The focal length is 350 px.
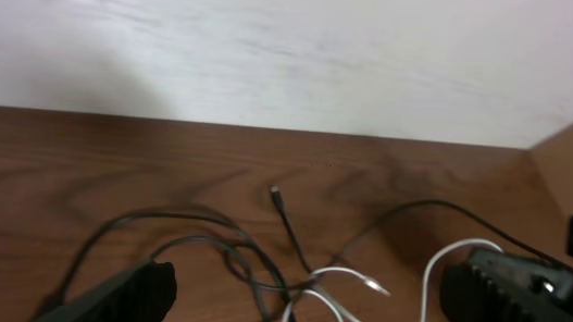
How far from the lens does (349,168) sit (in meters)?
0.543

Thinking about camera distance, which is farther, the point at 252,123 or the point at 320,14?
the point at 252,123

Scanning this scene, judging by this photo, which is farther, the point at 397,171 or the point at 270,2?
the point at 397,171

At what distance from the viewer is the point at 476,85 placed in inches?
20.96

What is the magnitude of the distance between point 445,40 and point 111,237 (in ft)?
1.409

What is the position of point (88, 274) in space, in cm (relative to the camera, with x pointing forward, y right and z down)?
(32.5, -17.4, 10.0)

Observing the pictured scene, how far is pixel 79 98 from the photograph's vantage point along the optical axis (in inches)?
14.77

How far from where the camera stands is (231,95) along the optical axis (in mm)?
424

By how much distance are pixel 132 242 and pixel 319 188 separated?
245mm

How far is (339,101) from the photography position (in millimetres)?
487

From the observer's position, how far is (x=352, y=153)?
563 millimetres

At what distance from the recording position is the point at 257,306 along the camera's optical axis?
377 mm

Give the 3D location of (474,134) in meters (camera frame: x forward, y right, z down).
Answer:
(0.708, 0.393, -0.056)

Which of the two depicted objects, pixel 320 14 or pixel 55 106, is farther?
pixel 55 106

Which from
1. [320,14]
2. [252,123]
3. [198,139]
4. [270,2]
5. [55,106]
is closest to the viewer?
[270,2]

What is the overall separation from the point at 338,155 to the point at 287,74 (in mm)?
181

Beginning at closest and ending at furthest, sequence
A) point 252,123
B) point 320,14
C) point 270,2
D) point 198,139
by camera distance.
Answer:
1. point 270,2
2. point 320,14
3. point 198,139
4. point 252,123

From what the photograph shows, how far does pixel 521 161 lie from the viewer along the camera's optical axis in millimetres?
836

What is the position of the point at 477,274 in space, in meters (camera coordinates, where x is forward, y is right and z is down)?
(0.086, 0.048, 0.029)

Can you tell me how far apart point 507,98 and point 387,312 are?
43.0 cm

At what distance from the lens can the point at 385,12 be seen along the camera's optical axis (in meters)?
0.357

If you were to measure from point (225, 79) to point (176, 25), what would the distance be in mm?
89

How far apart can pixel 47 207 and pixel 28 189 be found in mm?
23
